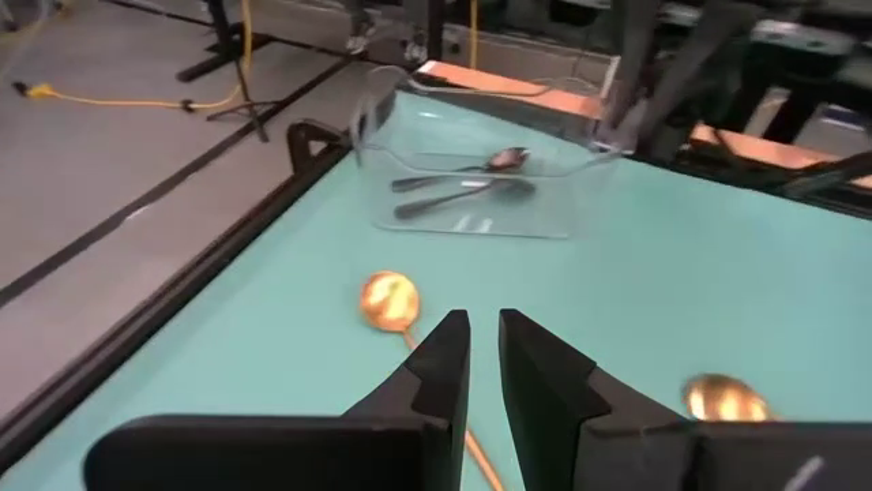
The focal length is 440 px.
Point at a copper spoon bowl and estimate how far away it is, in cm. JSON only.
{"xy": [388, 296], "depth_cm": 37.9}
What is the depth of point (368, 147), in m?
0.512
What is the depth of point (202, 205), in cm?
184.5
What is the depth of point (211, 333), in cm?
37.3
